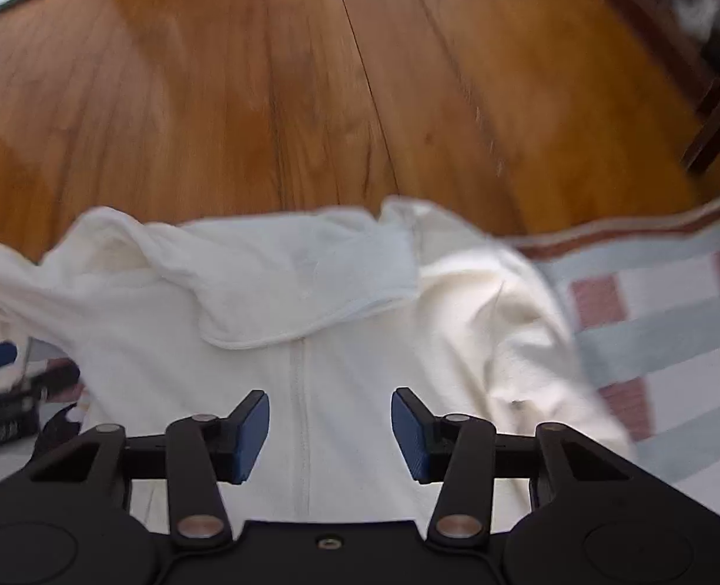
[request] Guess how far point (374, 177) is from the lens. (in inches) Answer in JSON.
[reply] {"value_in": 18.2}
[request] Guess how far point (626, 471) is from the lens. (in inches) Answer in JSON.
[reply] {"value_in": 2.7}
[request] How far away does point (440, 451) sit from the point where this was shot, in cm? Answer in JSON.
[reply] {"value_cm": 9.4}
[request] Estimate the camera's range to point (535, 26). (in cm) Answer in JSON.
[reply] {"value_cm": 53.5}
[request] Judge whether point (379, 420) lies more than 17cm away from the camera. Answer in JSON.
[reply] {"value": true}
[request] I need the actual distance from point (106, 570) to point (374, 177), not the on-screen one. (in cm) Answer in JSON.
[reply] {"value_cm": 45.2}
